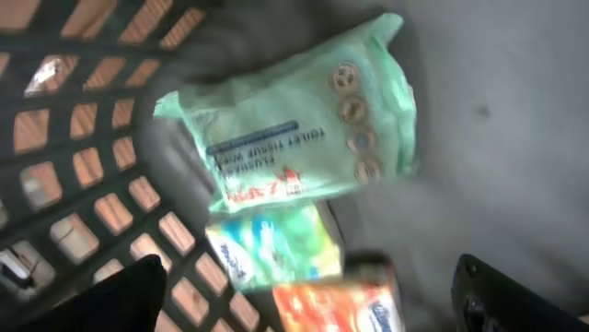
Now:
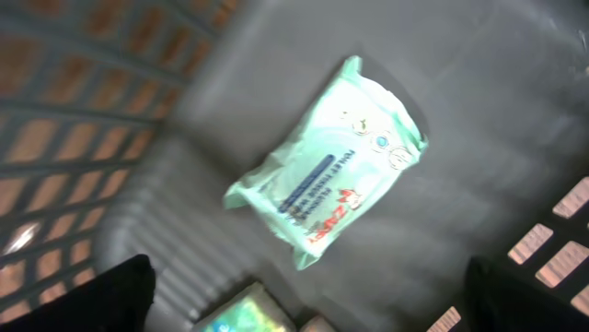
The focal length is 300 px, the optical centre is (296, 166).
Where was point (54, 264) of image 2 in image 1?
[90, 122]
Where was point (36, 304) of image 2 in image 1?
[66, 168]
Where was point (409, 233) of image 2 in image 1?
[571, 216]
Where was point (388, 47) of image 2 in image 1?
out of view
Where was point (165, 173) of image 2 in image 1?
[252, 33]
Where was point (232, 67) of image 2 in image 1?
out of view
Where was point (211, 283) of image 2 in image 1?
hidden
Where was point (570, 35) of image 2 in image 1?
out of view
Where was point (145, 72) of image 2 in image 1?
out of view
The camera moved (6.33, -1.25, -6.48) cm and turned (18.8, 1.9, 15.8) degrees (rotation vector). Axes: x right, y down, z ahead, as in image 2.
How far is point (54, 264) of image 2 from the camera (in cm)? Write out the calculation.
In image 1: (90, 122)
Lens distortion: small
Corrected for the turn = (90, 122) rotated by (-18.8, -1.9, -15.8) degrees = (76, 284)
Parallax in x = 76 - 54 = 22 px
Pixels from centre = 76 - 296 = -220 px
Depth = (focal length * move right - pixels from centre * move ahead) / parallax = (300 * 6.33 - (-220) * (-6.48)) / 22 = (1899 - 1425.6) / 22 = 473.4 / 22 = 21.5 cm
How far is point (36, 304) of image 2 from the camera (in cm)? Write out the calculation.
In image 1: (66, 168)
Lens distortion: small
Corrected for the turn = (66, 168) rotated by (-18.8, -1.9, -15.8) degrees = (51, 345)
Parallax in y = 345 - 304 = 41 px
Pixels from centre = 345 - 166 = 179 px
Depth = (focal length * move down - pixels from centre * move ahead) / parallax = (300 * (-1.25) - 179 * (-6.48)) / 41 = (-375 - (-1159.92)) / 41 = 784.92 / 41 = 19.1 cm
